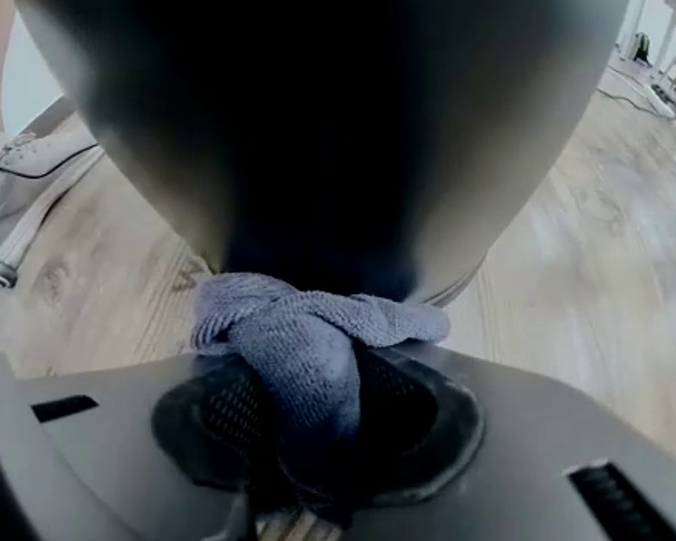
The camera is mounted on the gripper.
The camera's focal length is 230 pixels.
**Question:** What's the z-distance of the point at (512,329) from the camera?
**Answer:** 119mm

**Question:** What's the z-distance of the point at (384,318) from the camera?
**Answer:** 92mm

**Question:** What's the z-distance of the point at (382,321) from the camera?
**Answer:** 91mm

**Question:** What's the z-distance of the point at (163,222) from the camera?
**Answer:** 168mm

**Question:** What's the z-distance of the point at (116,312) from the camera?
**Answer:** 133mm

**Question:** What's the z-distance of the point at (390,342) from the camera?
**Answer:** 91mm

